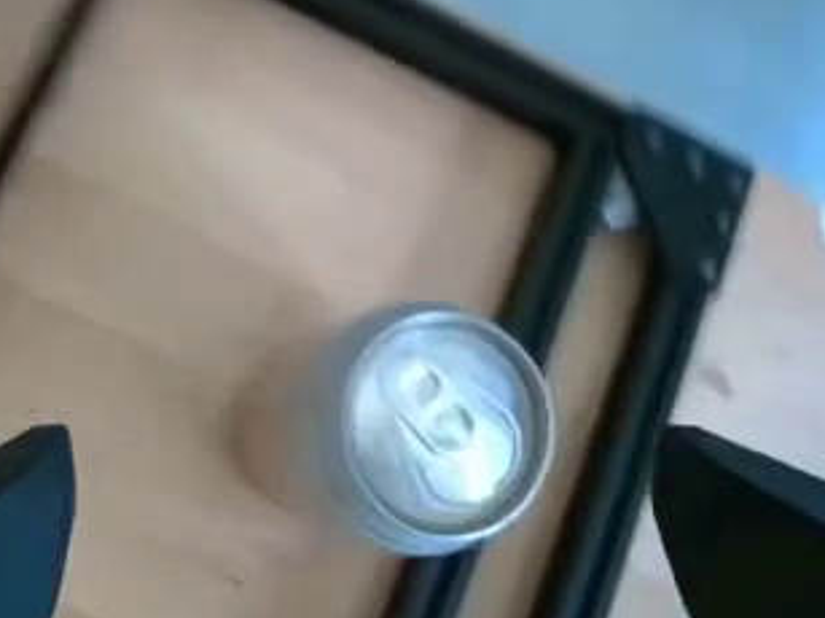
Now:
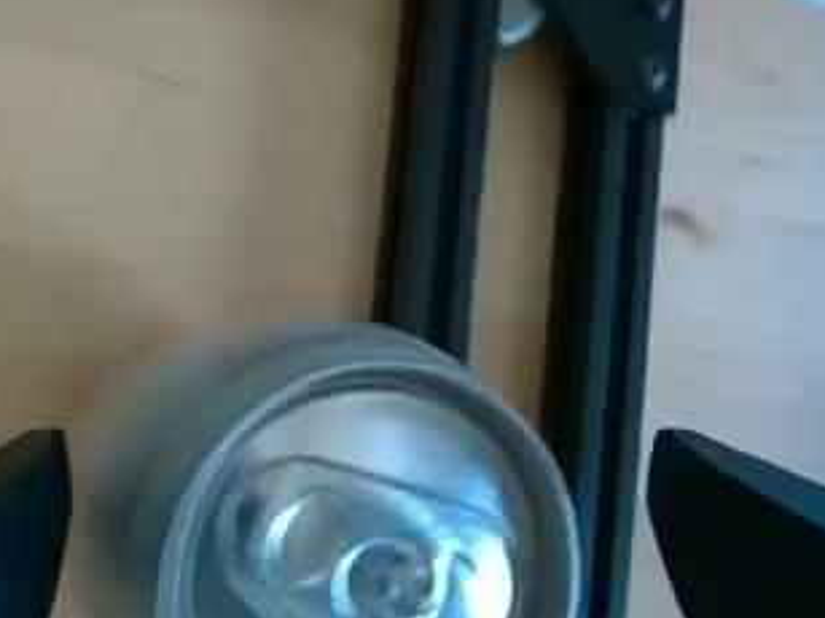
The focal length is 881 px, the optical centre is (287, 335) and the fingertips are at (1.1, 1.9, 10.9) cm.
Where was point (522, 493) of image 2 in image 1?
[530, 409]
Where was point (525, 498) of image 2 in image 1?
[531, 412]
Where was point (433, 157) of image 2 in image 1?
[539, 277]
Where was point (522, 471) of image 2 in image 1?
[533, 395]
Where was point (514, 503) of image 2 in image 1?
[524, 414]
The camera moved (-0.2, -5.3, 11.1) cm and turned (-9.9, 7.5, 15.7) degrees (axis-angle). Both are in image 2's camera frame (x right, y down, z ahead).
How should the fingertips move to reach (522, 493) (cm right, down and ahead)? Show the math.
Match in image 1: (530, 409)
Lens distortion: small
Without the rotation = (530, 409) rotated by (9.9, -7.5, -15.7) degrees = (402, 206)
Shift in y = 206 - 493 = -287 px
Pixels from centre = 206 - 335 = -129 px
Depth = (focal length * move down - pixels from centre * move ahead) / shift = (881 * (-5.3) - (-129) * 11.1) / (-287) = (-4669.3 - (-1431.9)) / (-287) = -3237.4 / (-287) = 11.3 cm
Right of the camera = (x - centre x) * depth / focal length = (522 - 287) * 11.3 / 881 = 3.0 cm
Down from the camera = (y - centre y) * depth / focal length = (493 - 335) * 11.3 / 881 = 2.0 cm
From the fingertips = (right, down, depth) - fingertips = (3.0, 2.0, 11.3) - (1.1, 1.9, 10.9) = (1.9, 0.1, 0.4) cm
Between the fingers? yes
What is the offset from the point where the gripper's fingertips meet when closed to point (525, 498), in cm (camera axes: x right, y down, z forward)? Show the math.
Match in image 1: (531, 412)
Lens distortion: small
Without the rotation = (531, 412) rotated by (9.9, -7.5, -15.7) degrees = (403, 209)
Shift in y = 209 - 498 = -289 px
Pixels from centre = 209 - 335 = -126 px
Depth = (focal length * move down - pixels from centre * move ahead) / shift = (881 * (-5.3) - (-126) * 11.1) / (-289) = (-4669.3 - (-1398.6)) / (-289) = -3270.7 / (-289) = 11.3 cm
Right of the camera = (x - centre x) * depth / focal length = (525 - 287) * 11.3 / 881 = 3.1 cm
Down from the camera = (y - centre y) * depth / focal length = (498 - 335) * 11.3 / 881 = 2.1 cm
From the fingertips = (right, down, depth) - fingertips = (3.1, 2.1, 11.3) - (1.1, 1.9, 10.9) = (2.0, 0.2, 0.4) cm
Between the fingers? maybe
